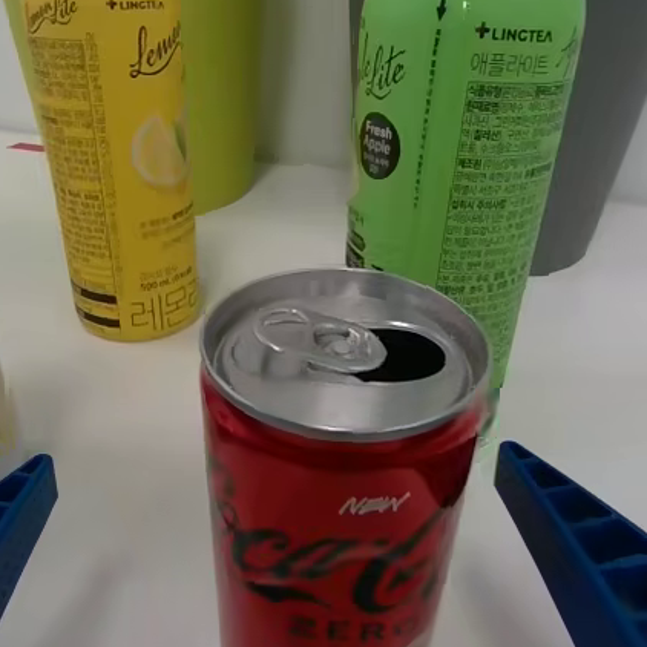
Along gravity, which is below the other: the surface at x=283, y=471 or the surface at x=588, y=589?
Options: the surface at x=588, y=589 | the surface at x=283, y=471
the surface at x=588, y=589
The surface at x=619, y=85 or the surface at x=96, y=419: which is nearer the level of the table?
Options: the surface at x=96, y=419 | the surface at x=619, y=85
the surface at x=96, y=419
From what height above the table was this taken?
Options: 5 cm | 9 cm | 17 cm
17 cm
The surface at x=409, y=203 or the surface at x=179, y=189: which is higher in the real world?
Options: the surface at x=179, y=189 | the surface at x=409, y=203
the surface at x=409, y=203
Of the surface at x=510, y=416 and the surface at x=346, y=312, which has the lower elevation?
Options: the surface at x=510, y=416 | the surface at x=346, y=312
the surface at x=510, y=416
